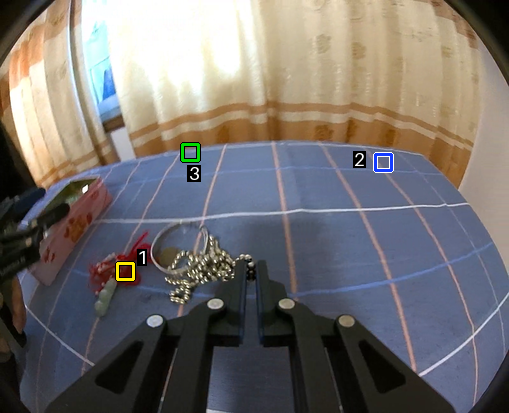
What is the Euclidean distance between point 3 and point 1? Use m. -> 0.258 m.
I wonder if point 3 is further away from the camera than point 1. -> Yes.
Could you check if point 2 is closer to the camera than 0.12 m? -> No.
